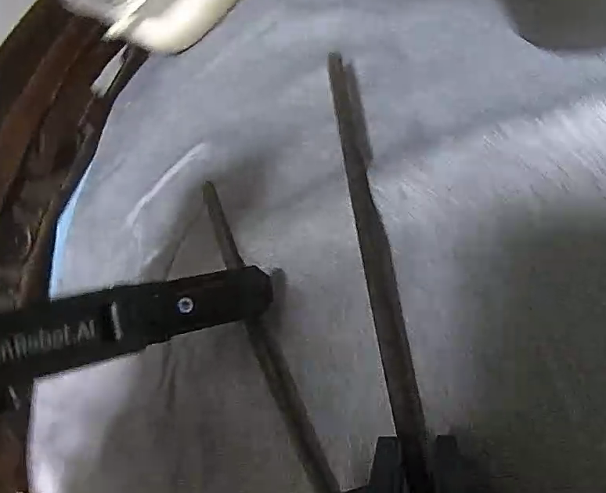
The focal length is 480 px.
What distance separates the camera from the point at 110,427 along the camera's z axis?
246 mm

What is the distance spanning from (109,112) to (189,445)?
55.1cm

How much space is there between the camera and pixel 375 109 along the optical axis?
0.646 ft

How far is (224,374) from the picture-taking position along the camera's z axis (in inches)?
7.46

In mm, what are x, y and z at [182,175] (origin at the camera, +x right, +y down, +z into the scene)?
(-80, -48, 308)

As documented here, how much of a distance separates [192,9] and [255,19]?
108 mm

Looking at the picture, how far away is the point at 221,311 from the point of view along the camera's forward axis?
0.162m

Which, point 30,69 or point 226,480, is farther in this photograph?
point 30,69

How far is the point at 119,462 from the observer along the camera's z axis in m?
0.226

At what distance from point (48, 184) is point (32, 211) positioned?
4.1cm

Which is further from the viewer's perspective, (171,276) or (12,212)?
(12,212)

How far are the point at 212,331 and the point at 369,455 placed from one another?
4.00 inches

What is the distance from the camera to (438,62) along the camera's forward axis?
0.604 feet

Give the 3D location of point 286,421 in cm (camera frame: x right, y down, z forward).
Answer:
(-0.7, 5.8, 15.6)

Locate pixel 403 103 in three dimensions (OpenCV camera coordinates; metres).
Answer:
(0.038, -0.058, 0.186)

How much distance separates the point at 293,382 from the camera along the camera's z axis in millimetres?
161

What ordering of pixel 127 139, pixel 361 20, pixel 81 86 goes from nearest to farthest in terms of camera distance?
pixel 361 20
pixel 127 139
pixel 81 86

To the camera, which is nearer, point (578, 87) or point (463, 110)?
point (578, 87)

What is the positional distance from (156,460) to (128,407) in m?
0.046

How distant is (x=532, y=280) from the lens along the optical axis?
117 millimetres

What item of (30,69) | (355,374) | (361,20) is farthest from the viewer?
(30,69)

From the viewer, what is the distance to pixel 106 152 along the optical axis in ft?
1.633

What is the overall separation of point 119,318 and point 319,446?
2.87 inches
